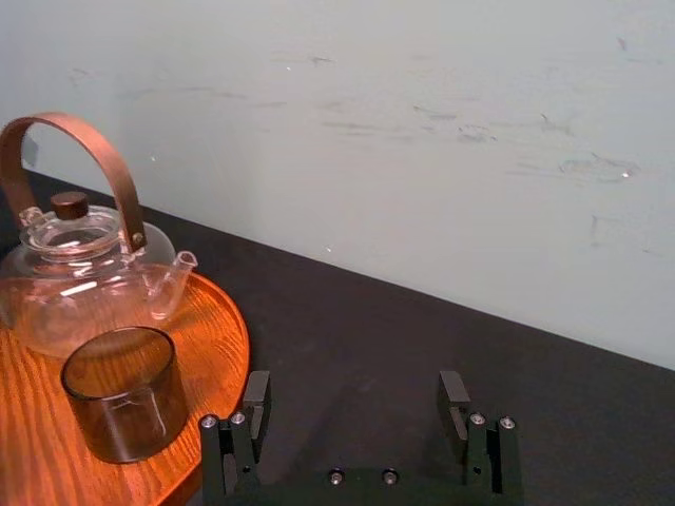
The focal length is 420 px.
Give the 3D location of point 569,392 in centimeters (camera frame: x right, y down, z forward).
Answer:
(18.7, 10.9, 33.6)

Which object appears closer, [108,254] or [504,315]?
[108,254]

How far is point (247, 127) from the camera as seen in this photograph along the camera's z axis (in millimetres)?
483

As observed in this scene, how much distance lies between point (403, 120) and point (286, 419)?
0.915ft

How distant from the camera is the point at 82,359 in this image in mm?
272

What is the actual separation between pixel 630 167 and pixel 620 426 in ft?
0.65

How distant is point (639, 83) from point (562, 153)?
66mm

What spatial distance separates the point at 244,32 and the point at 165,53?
0.13m

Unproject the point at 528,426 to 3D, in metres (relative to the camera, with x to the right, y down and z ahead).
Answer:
(0.140, 0.124, 0.305)

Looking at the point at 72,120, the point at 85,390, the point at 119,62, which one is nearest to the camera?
the point at 85,390

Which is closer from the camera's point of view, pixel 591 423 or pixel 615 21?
pixel 615 21

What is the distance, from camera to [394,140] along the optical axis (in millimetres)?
401

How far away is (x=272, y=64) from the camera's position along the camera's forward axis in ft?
1.41

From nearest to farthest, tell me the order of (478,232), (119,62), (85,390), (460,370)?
(85,390)
(460,370)
(478,232)
(119,62)

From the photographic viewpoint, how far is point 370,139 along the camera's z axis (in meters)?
0.41

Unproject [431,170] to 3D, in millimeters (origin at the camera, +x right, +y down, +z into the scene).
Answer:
(88, -85, 397)

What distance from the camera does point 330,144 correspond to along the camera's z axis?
0.44 meters

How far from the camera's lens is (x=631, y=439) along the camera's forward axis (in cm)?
29.8

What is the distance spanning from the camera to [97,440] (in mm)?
253

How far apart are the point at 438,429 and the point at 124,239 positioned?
0.28m

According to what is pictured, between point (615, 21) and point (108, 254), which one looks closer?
point (615, 21)

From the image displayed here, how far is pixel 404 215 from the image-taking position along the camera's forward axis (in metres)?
0.43

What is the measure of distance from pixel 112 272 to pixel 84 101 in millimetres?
434
